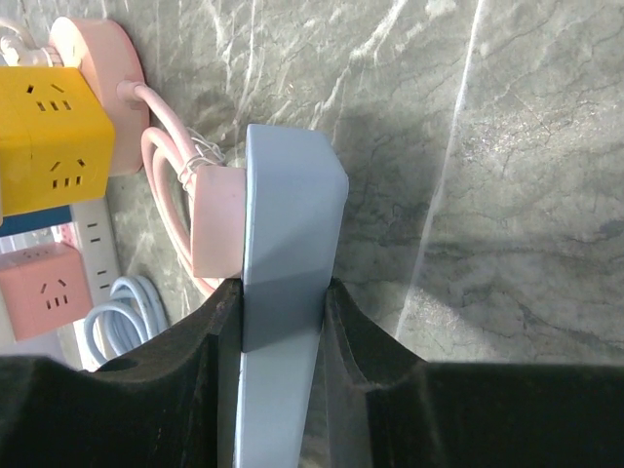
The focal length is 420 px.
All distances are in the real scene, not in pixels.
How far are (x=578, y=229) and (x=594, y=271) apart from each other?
1.1cm

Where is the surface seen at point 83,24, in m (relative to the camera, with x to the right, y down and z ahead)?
(-0.134, -0.122, 0.241)

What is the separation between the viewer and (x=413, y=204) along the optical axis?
141 millimetres

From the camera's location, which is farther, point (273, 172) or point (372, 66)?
point (372, 66)

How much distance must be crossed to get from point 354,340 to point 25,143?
201 millimetres

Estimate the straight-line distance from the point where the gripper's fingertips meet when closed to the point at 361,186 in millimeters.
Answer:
45

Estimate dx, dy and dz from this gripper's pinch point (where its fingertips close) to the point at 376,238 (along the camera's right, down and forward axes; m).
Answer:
(0.032, -0.016, 0.006)

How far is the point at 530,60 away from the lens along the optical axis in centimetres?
10.6

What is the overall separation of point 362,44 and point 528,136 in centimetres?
6.2

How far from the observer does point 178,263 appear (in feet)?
0.918

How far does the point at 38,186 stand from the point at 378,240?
0.190m

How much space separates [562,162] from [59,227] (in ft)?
1.259

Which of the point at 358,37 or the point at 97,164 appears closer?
the point at 358,37

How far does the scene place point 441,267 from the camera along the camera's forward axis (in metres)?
0.139

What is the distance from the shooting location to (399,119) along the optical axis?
13.7 cm

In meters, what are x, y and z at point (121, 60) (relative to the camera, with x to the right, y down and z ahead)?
(-0.111, -0.101, 0.242)

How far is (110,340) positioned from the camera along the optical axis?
33.3 centimetres

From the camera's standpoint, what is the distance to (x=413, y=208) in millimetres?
141

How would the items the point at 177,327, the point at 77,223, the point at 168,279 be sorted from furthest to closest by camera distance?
the point at 77,223 > the point at 168,279 > the point at 177,327

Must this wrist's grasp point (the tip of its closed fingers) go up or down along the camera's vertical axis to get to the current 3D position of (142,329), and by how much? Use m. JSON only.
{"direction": "down", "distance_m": 0.054}

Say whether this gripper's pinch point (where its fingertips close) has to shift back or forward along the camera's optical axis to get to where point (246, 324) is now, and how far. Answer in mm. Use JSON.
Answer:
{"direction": "back", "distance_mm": 51}

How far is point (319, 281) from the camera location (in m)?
0.128

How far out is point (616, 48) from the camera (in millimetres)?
94

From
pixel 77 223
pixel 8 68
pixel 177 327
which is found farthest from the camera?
pixel 77 223

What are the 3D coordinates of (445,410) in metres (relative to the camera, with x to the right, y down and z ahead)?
(0.010, 0.013, 0.031)

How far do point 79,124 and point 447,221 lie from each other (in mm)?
197

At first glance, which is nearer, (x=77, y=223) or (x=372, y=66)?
(x=372, y=66)
